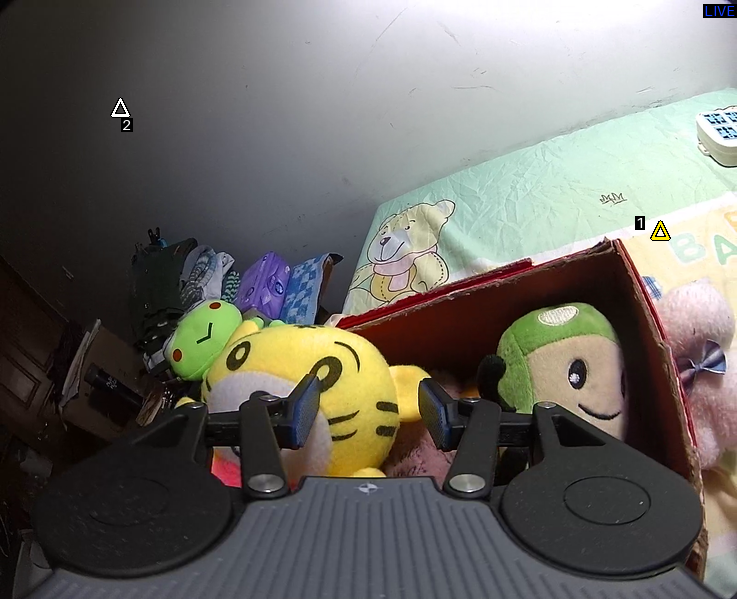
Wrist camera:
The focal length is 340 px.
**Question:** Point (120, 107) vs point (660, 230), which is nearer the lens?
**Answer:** point (660, 230)

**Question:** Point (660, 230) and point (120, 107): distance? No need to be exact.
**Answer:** roughly 967 millimeters

